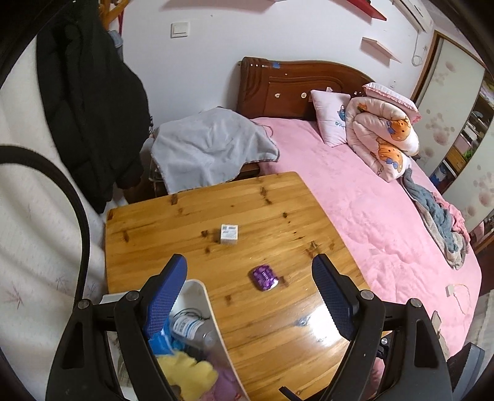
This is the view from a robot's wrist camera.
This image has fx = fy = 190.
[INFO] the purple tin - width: 4.7 cm.
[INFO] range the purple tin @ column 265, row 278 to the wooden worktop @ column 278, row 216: 18.1 cm.
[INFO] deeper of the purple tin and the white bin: The purple tin.
